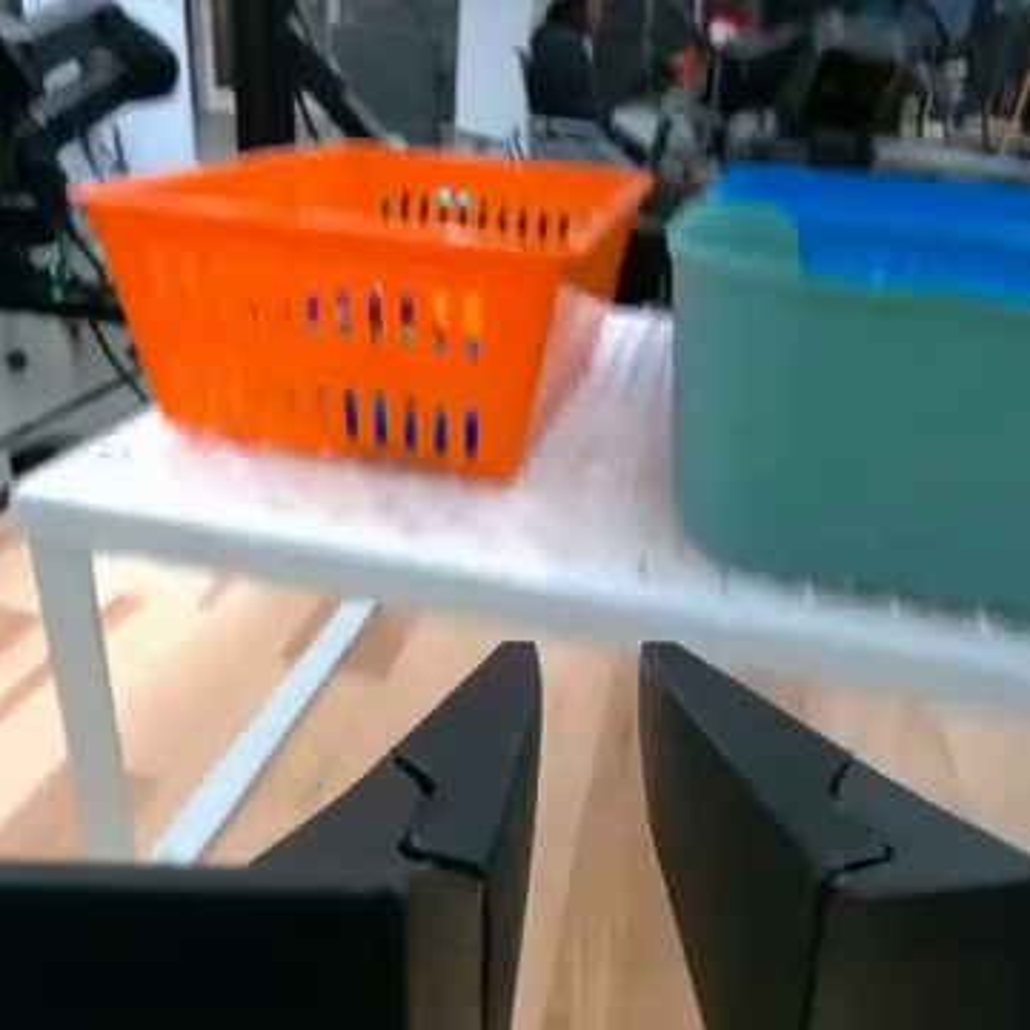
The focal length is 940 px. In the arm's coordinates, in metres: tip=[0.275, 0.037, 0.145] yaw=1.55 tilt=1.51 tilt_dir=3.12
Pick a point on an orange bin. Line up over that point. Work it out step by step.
Orange bin: at (370, 284)
Going straight down, the gripper lands: below the image
Error right in the image: about -0.039 m
Error up in the image: about 0.106 m
Image right, in the arm's axes = (cos(yaw), sin(yaw)) = (cos(1.55), sin(1.55)) = (0.021, 1.000)
Image up, in the arm's axes = (-sin(yaw), cos(yaw)) = (-1.000, 0.021)
Move = error right * image right + error up * image up = -0.039 * (0.021, 1.000) + 0.106 * (-1.000, 0.021) = (-0.107, -0.037) m
New position = tip + move = (0.275, 0.037) + (-0.107, -0.037) = (0.168, 0.000) m
Distance to move = sqrt((-0.107)^2 + (-0.037)^2) = 0.113 m
Already lined up (within 0.02 m)? 0.113 >= 0.02, so no
